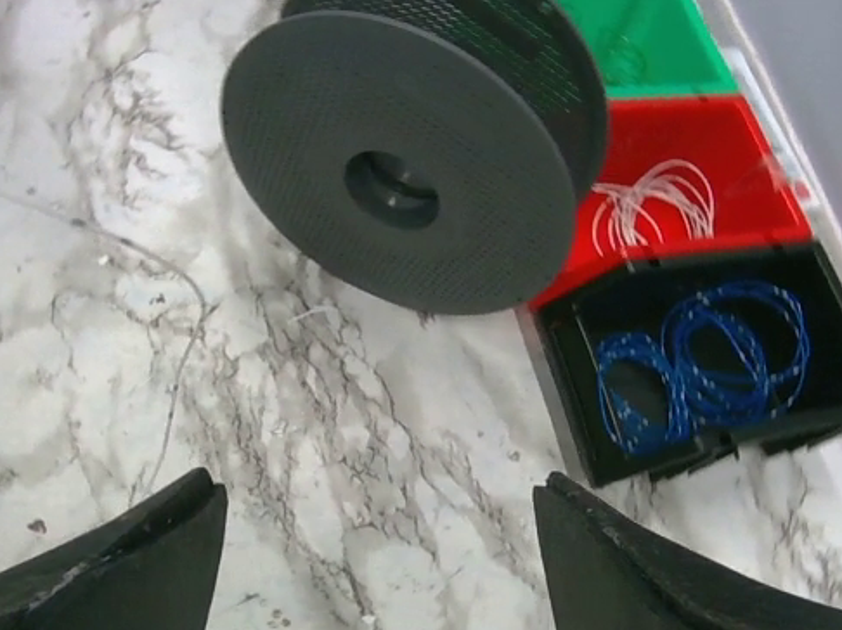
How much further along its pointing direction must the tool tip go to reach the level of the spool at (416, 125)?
219 millimeters
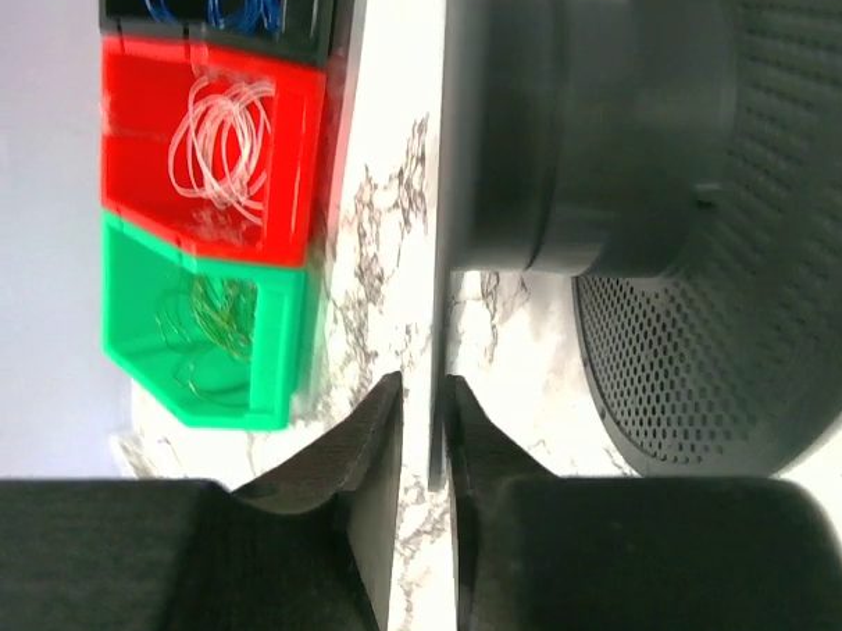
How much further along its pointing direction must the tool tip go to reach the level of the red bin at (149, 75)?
308 millimeters
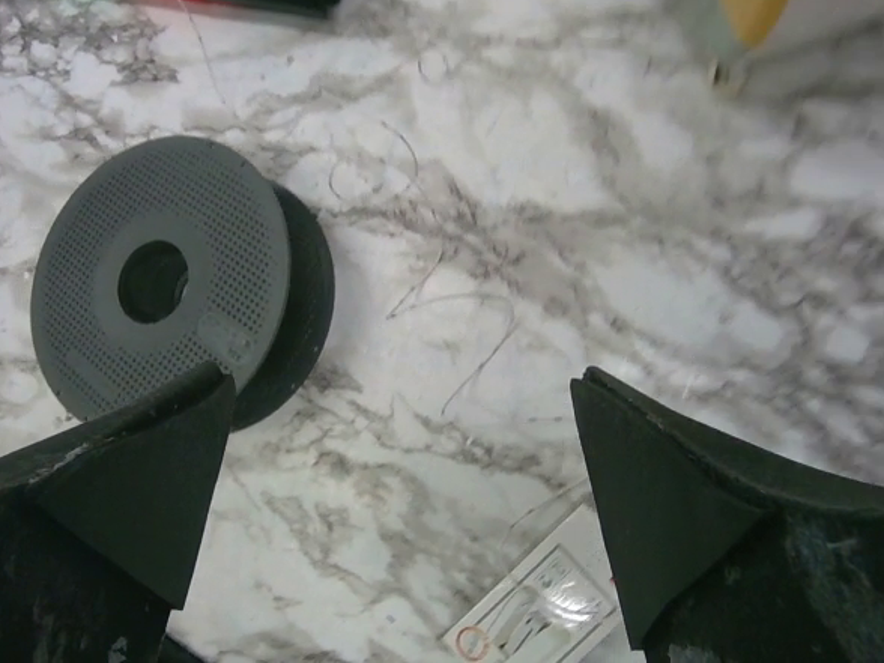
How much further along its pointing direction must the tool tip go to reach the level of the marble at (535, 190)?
225 millimeters
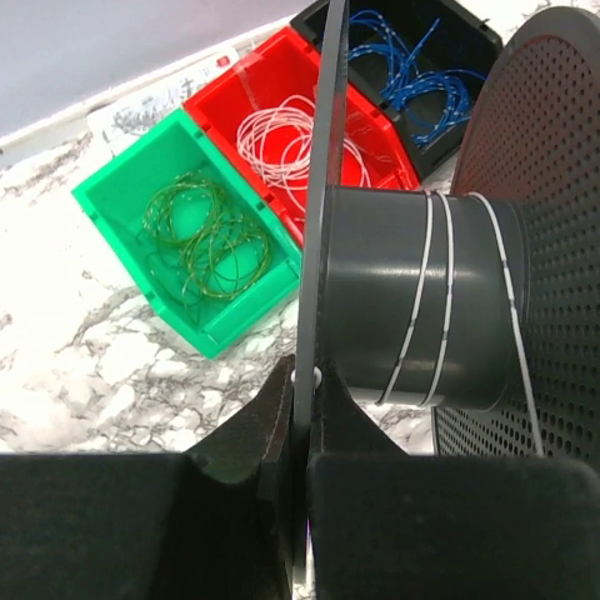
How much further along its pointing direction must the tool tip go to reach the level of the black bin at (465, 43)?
377 millimeters
